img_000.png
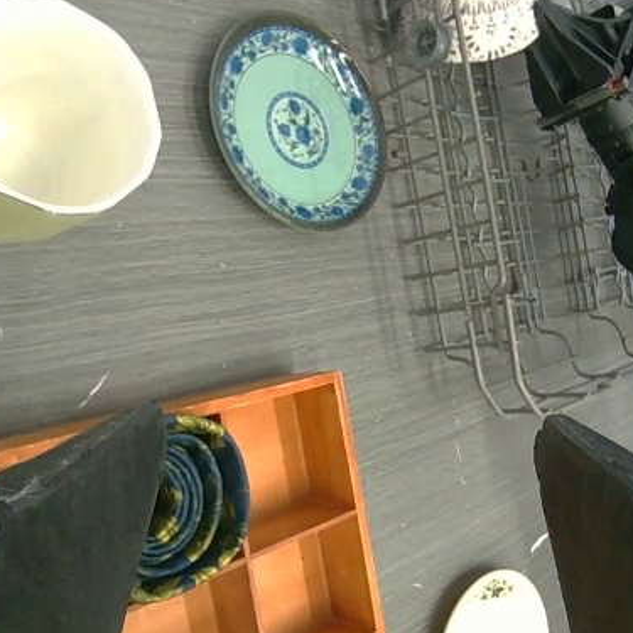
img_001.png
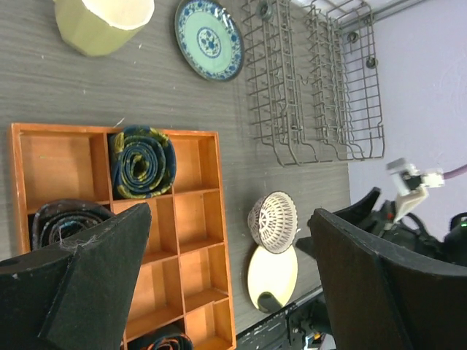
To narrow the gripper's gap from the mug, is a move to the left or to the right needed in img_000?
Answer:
left
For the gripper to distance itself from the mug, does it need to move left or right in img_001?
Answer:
right
